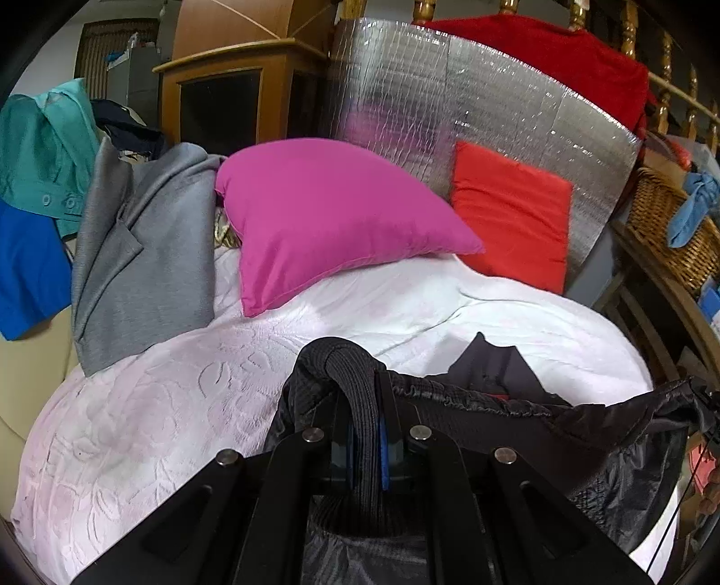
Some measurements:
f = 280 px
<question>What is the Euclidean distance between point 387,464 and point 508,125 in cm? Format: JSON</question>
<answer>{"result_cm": 92.7}</answer>
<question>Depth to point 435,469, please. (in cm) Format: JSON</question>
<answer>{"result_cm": 6.3}</answer>
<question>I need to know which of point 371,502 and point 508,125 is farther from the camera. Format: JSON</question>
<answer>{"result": "point 508,125"}</answer>
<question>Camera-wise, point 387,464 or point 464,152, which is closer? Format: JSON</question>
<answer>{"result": "point 387,464"}</answer>
